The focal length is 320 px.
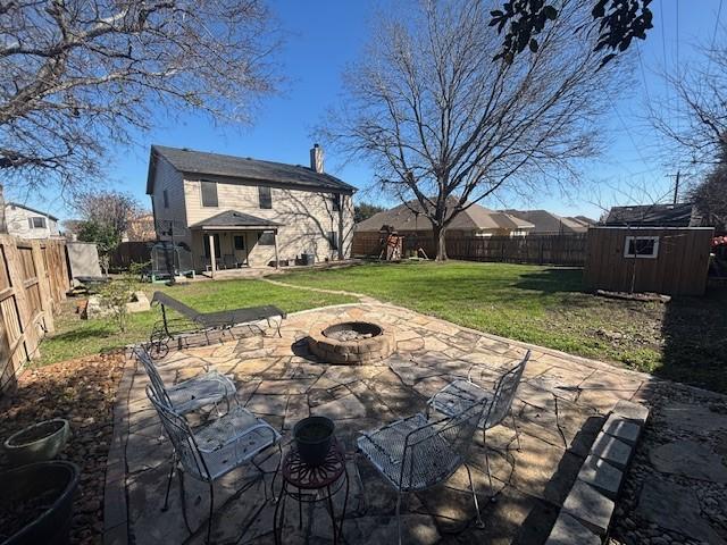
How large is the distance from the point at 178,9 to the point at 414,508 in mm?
9445

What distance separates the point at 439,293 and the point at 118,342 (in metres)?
7.85

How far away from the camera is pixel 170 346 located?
5422mm

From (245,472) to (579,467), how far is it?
8.81ft

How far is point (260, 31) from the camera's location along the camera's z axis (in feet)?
24.9

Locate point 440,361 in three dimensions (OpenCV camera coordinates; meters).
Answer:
(1.11, 1.29, 4.69)

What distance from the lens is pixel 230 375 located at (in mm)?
4301

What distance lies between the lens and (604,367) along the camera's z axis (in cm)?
450

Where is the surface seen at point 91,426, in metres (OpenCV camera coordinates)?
(-2.77, 1.57, 3.29)

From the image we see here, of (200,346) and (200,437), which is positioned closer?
(200,437)

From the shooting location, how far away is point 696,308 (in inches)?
297

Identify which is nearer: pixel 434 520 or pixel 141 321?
pixel 434 520

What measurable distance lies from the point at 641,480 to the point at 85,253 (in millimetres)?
17715

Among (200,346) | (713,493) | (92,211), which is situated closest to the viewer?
(713,493)

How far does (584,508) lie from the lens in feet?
6.70

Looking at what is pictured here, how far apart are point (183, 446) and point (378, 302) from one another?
6.82 m

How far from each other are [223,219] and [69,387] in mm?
13772

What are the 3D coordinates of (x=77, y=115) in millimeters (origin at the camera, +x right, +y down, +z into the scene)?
(-7268, -4003, 8227)

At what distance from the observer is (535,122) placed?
15430 mm

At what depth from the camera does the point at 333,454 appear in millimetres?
2098

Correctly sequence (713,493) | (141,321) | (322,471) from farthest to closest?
(141,321)
(713,493)
(322,471)

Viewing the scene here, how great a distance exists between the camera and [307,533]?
205 centimetres

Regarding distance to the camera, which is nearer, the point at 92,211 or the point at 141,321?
the point at 141,321
